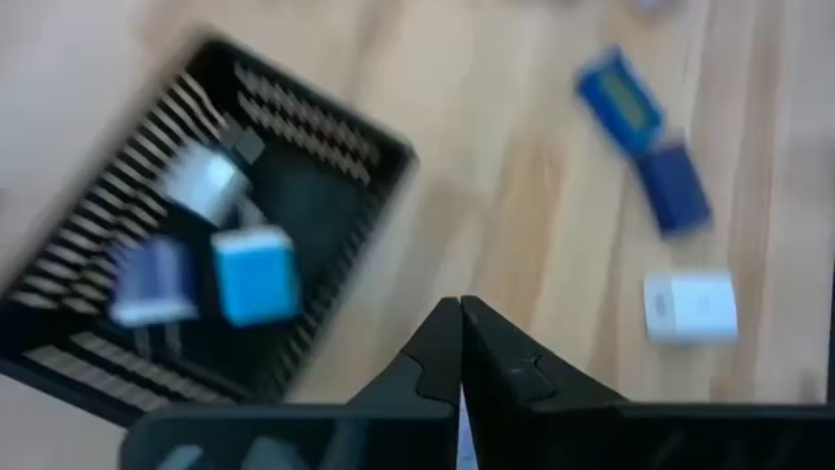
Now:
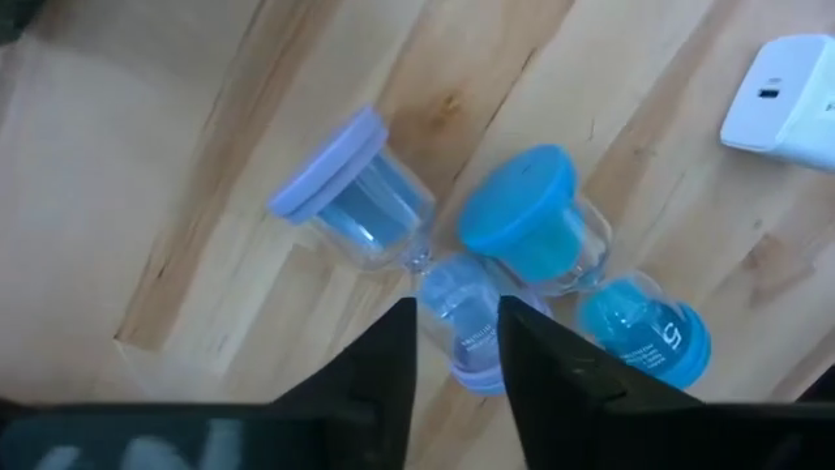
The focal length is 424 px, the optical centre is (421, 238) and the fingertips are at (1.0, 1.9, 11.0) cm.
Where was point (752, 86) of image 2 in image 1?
[650, 298]
